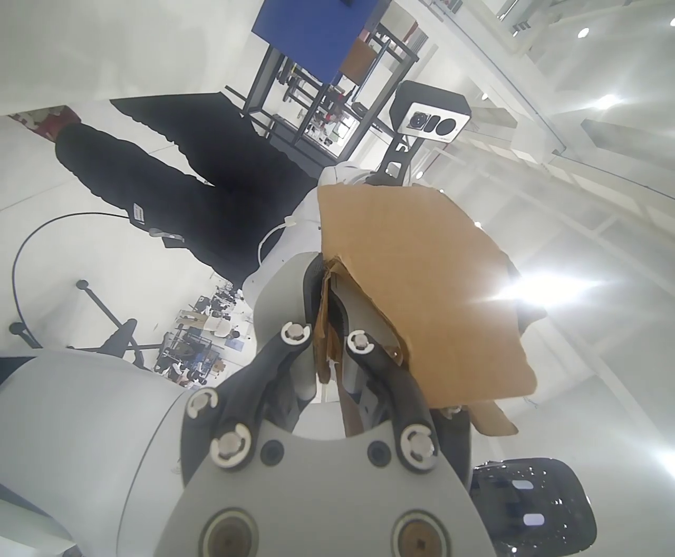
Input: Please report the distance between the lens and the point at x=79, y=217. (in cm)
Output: approximately 122.4 centimeters
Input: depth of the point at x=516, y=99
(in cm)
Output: approximately 460.1 centimeters
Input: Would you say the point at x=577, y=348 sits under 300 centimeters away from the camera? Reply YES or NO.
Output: NO
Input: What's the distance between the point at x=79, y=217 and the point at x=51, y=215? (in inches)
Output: approximately 7.6 inches
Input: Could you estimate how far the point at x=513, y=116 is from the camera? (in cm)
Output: approximately 493.5 centimeters
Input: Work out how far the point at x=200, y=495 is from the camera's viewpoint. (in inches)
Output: approximately 2.0 inches
